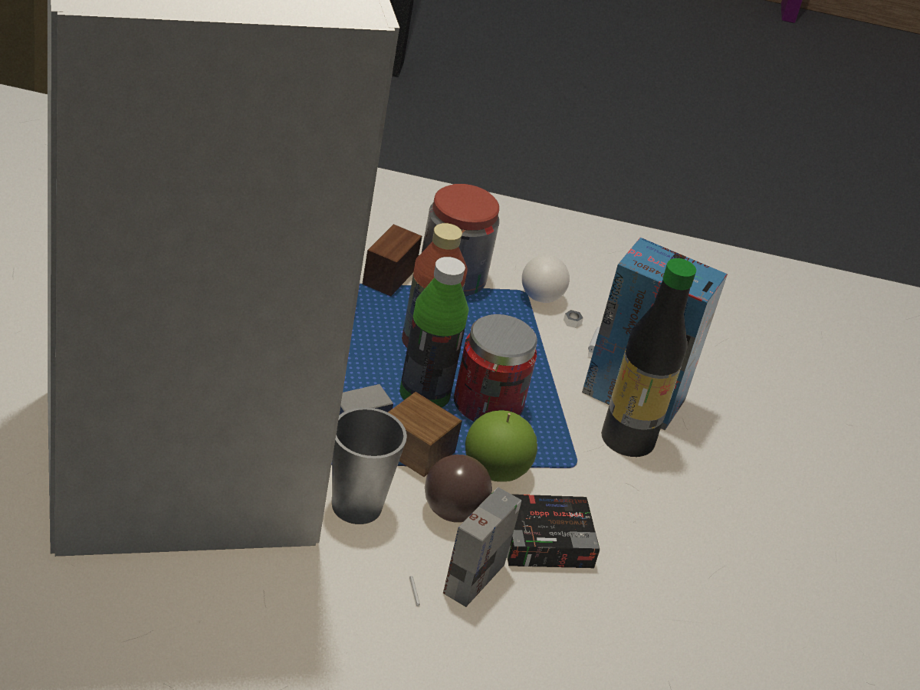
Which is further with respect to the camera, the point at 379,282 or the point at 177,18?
the point at 379,282

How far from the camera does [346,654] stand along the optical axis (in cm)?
139.8

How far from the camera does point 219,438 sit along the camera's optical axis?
1.376 metres

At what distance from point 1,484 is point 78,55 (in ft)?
1.750

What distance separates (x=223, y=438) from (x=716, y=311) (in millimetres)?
751

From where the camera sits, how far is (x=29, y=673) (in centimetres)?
132.6

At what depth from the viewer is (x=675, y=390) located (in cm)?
167.7

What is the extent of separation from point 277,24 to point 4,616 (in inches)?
23.25

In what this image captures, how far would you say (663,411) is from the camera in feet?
5.386

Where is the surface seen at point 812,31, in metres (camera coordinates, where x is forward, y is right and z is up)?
(4.473, 1.008, 0.899)

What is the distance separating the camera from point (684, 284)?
1.545 metres

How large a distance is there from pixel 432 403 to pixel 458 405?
64 millimetres

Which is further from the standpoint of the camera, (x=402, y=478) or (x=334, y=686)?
(x=402, y=478)

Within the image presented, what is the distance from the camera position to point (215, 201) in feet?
3.987

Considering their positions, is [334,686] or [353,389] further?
[353,389]

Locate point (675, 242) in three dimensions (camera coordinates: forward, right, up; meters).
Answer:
(2.008, 0.276, 0.132)

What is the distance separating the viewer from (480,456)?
5.135 ft
